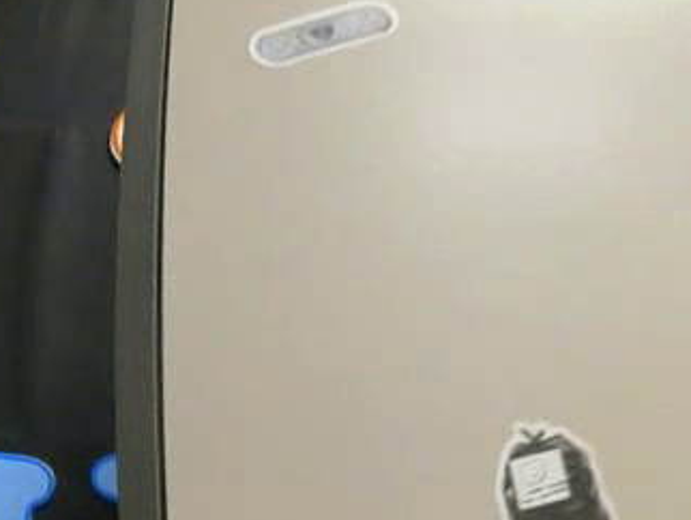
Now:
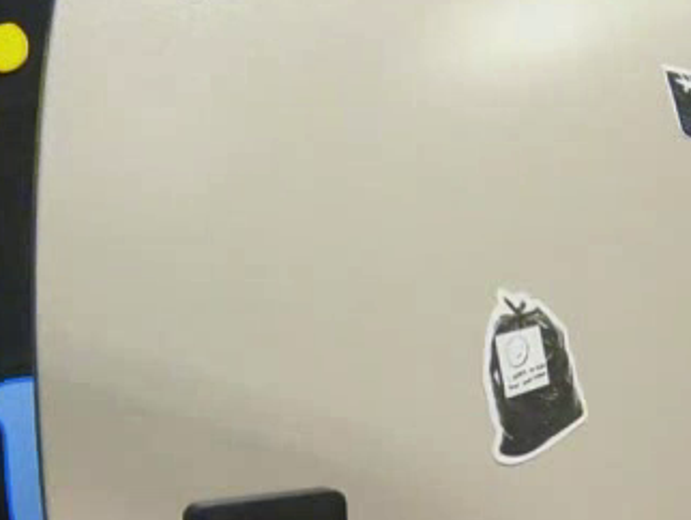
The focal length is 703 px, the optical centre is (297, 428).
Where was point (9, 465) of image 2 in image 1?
out of view
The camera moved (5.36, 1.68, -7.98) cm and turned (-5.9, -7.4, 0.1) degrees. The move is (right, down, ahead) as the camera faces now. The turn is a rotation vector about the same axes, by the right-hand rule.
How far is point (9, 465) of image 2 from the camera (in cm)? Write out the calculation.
In image 1: out of view, so can't triangulate
Depth by eye ≈ 76.9 cm
